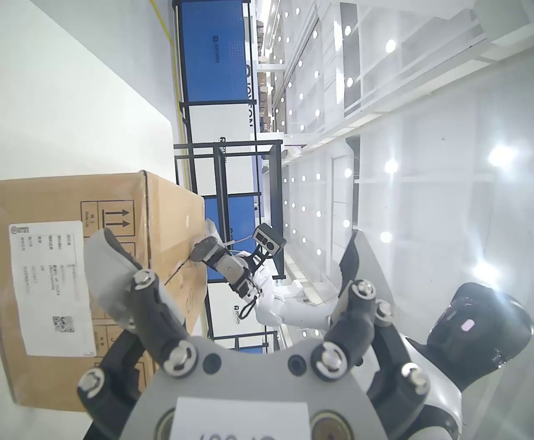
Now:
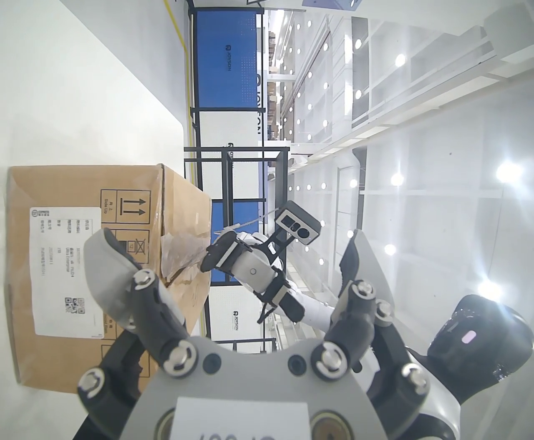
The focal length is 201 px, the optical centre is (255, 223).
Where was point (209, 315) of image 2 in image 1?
[210, 310]
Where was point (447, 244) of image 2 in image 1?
[442, 229]
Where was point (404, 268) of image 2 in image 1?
[401, 255]
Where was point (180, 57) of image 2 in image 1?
[166, 51]
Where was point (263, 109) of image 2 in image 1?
[254, 101]
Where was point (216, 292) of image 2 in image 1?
[216, 289]
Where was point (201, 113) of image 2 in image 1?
[191, 108]
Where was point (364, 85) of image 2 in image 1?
[355, 72]
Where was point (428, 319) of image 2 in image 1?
[426, 303]
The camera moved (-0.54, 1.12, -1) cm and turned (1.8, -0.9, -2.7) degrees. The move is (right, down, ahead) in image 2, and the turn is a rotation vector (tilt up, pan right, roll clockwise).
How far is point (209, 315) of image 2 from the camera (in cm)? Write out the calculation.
Same point in image 1: (210, 310)
Lens distortion: small
With the camera's turn undone = (210, 310) rotated by (-1.8, 0.9, 2.7) degrees = (208, 315)
Shift in x = 208 − 209 = -1 px, too small to triangulate
Depth ≈ 337.2 cm
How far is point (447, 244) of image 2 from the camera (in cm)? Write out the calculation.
Same point in image 1: (442, 229)
Lens distortion: too large to triangulate
Depth ≈ 380.3 cm
